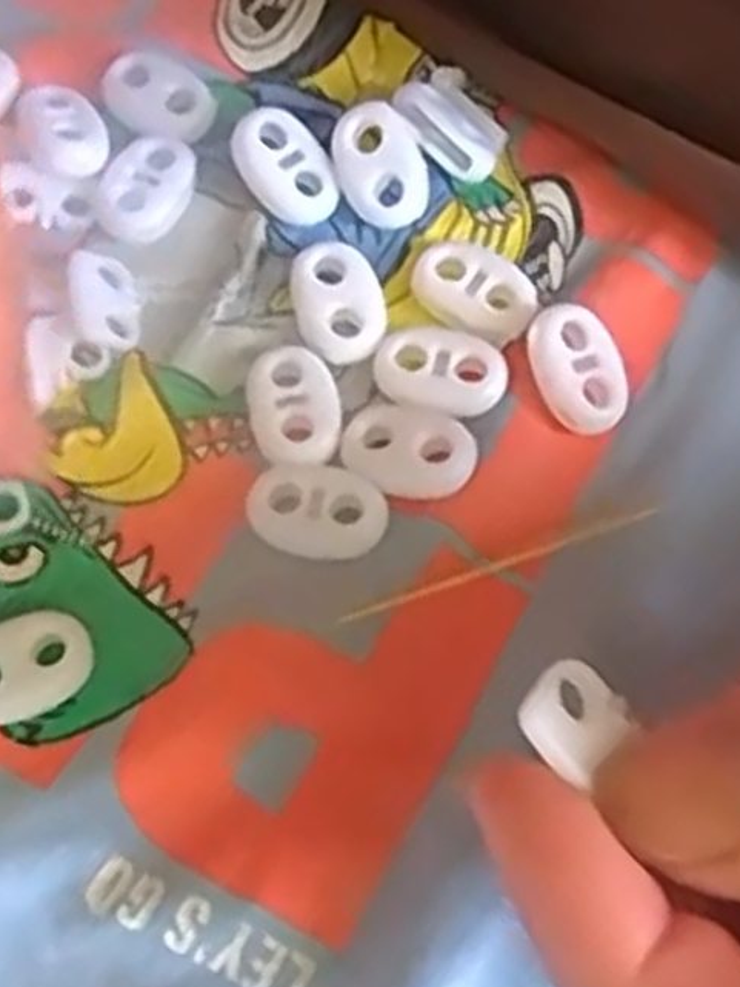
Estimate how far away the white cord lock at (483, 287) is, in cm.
21.0
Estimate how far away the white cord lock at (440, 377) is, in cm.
20.2
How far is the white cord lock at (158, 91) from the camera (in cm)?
22.5
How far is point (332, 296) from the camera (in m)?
0.206
